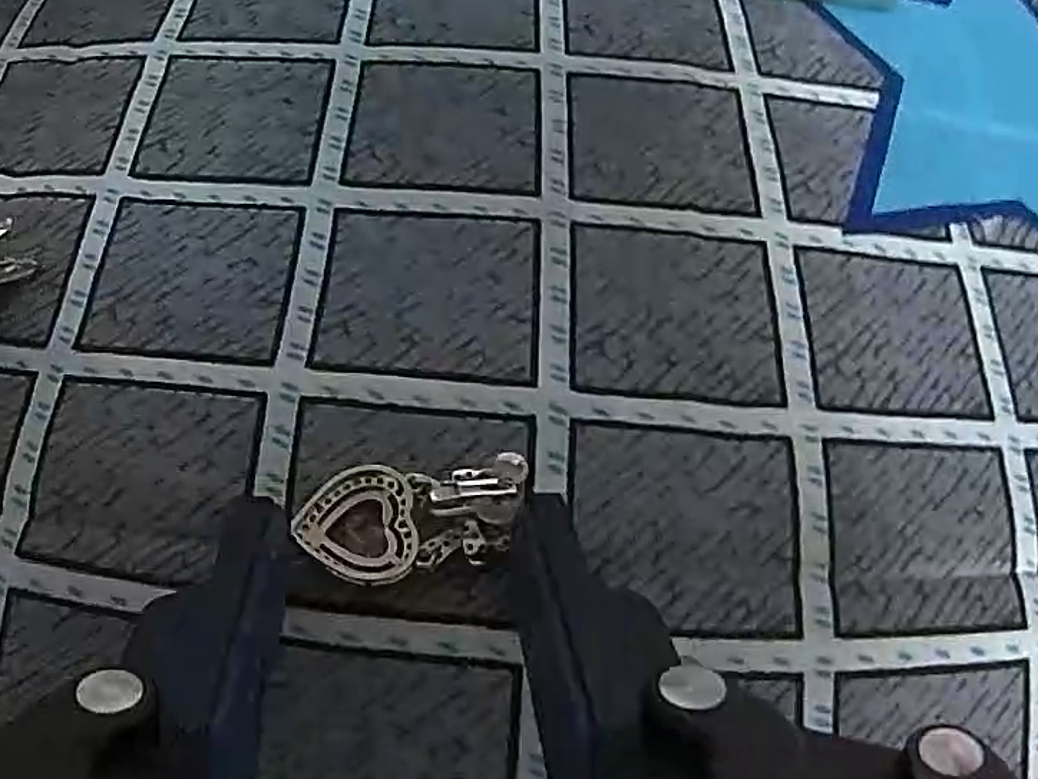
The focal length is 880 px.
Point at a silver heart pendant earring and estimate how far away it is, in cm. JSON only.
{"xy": [405, 524], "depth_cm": 12.9}
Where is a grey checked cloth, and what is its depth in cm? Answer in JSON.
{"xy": [417, 244], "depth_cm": 15.8}
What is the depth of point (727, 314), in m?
0.147
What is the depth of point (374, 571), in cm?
12.6
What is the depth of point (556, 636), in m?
0.089
